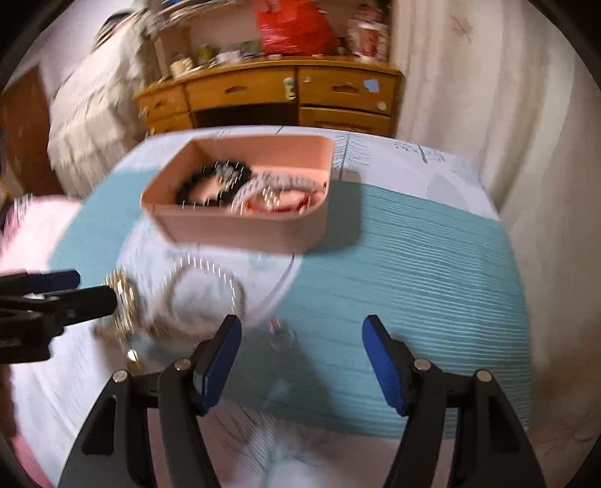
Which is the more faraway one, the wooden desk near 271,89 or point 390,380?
the wooden desk near 271,89
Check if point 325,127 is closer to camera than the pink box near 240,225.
nope
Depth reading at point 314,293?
0.168 m
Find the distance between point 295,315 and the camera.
0.159 m
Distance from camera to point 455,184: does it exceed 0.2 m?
yep
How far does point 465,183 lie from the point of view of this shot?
0.246 m
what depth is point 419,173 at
0.254 m
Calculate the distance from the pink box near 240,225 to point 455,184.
0.270 m
